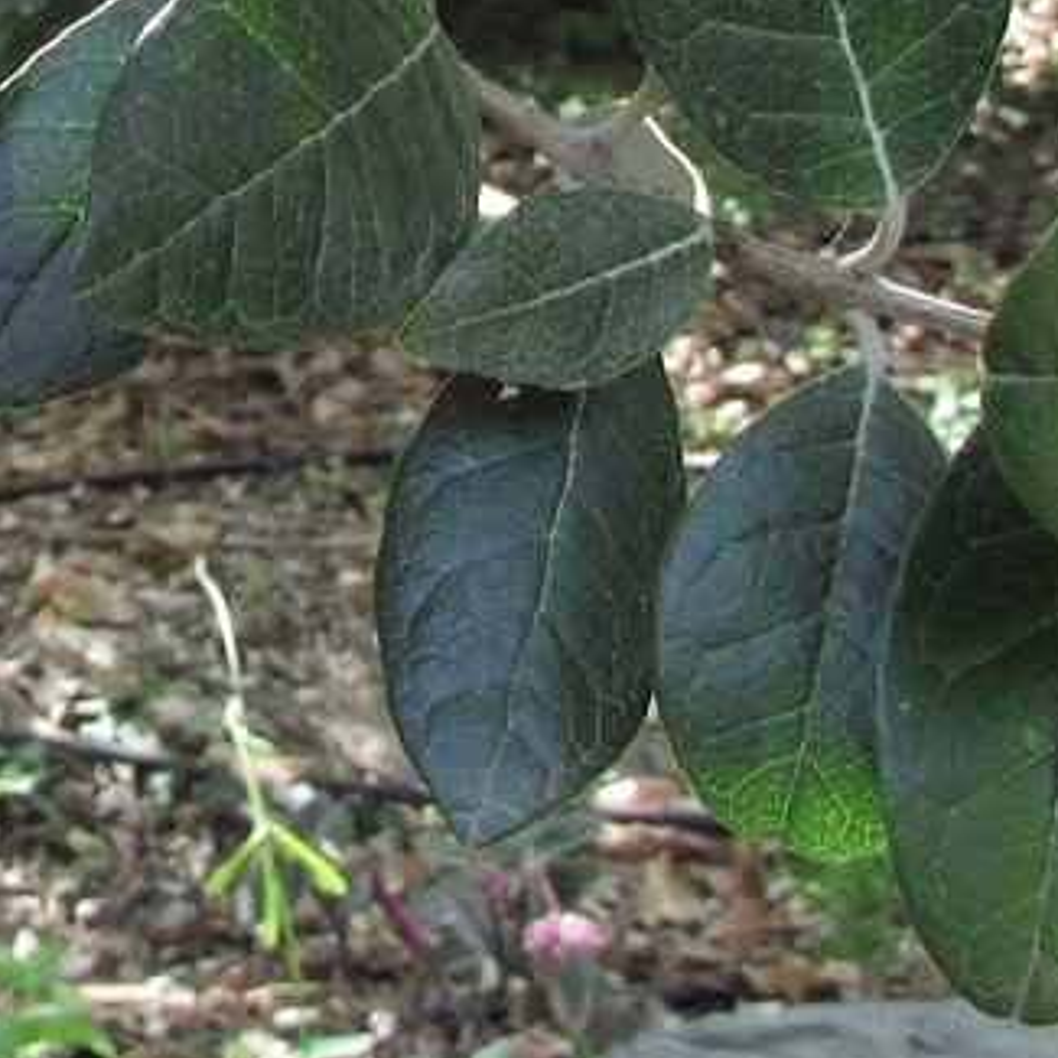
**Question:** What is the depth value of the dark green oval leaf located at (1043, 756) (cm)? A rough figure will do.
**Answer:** It's 34 centimeters away.

